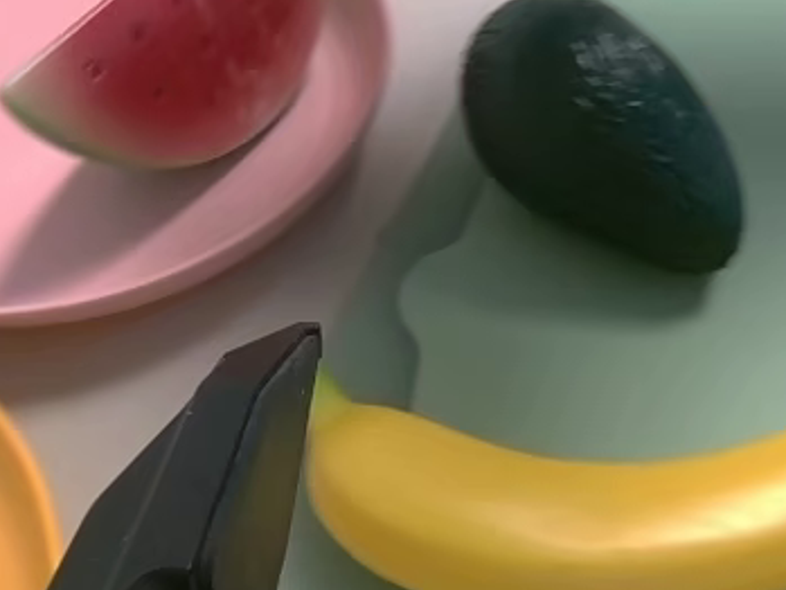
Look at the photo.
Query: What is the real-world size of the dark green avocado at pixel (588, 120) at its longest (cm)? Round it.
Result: 9 cm
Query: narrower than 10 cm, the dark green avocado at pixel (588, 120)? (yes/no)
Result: Yes
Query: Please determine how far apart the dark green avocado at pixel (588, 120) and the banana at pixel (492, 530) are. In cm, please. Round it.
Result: 11 cm
